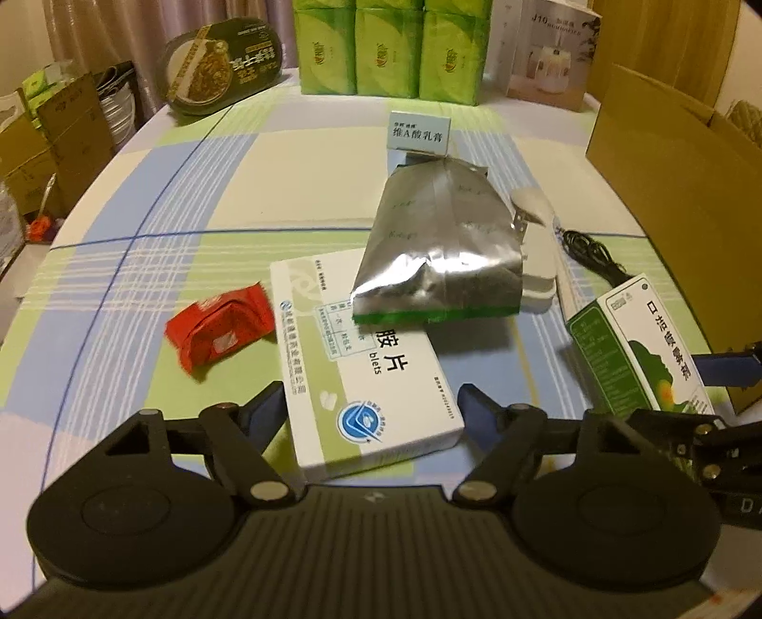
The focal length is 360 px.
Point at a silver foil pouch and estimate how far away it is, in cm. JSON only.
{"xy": [443, 248], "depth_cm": 16.6}
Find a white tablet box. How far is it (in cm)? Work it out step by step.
Pixel: (362, 362)
Edges: (282, 377), (428, 339)
Apparent span = sqrt((428 - 282)^2 + (377 - 339)^2) = 151 px
Real span: about 7.0 cm
Distance = focal length * real span / apparent span = 360 * 7.0 / 151 = 16.7 cm
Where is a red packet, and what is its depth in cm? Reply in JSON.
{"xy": [222, 329], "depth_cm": 18.0}
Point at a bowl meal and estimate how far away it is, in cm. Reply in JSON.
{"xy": [224, 67], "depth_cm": 37.9}
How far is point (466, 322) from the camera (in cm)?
20.6
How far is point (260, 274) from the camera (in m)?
0.23
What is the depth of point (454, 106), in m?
0.41
